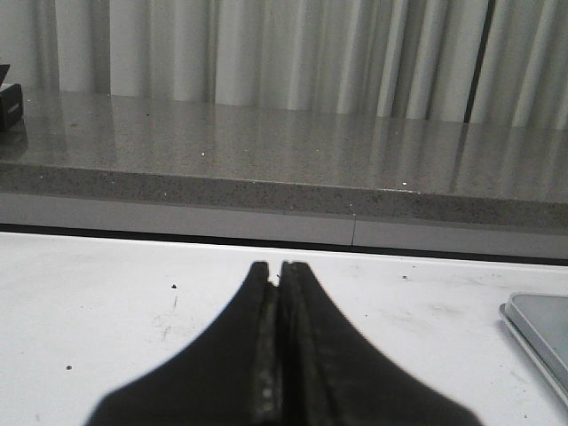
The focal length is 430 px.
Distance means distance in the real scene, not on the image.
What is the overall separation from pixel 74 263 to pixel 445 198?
0.470 metres

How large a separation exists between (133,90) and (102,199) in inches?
21.42

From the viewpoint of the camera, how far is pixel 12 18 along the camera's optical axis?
3.270 ft

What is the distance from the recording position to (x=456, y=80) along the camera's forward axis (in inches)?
39.78

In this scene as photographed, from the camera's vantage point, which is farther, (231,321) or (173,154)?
(173,154)

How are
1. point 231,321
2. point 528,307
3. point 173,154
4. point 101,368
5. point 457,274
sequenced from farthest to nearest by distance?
point 173,154
point 457,274
point 528,307
point 101,368
point 231,321

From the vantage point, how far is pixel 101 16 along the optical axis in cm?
101.7

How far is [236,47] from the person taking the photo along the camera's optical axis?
991 mm

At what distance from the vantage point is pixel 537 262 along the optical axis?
620mm

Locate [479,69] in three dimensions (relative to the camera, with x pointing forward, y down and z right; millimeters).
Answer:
(1014, -285, 451)

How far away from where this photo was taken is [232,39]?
98.6 cm

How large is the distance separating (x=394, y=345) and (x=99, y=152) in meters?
0.473

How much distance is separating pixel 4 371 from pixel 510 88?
1068mm

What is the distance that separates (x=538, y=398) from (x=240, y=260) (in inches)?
13.43

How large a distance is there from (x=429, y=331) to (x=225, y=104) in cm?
78.7

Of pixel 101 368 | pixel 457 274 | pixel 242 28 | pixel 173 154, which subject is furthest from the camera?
pixel 242 28

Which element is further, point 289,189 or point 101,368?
point 289,189

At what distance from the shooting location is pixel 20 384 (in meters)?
0.340

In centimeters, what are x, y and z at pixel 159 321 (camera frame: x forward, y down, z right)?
(42.9, 12.6, -12.3)

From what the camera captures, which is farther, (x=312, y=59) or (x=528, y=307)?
(x=312, y=59)

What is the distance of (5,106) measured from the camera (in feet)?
2.338

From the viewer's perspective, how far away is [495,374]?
0.395 m

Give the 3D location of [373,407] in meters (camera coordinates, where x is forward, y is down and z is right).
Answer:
(0.057, 0.028, 0.011)
